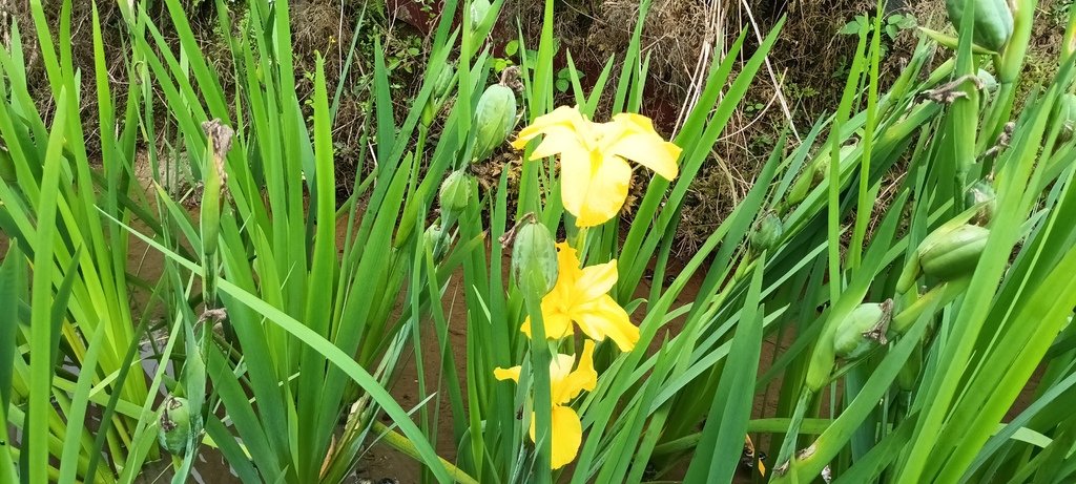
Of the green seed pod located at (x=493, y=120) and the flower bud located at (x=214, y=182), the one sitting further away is the green seed pod.
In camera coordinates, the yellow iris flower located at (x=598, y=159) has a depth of 45 cm.
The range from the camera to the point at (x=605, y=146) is 46 cm.
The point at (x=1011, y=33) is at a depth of 45 cm.
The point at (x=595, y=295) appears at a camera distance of 45 cm.
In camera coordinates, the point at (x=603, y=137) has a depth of 46 cm.
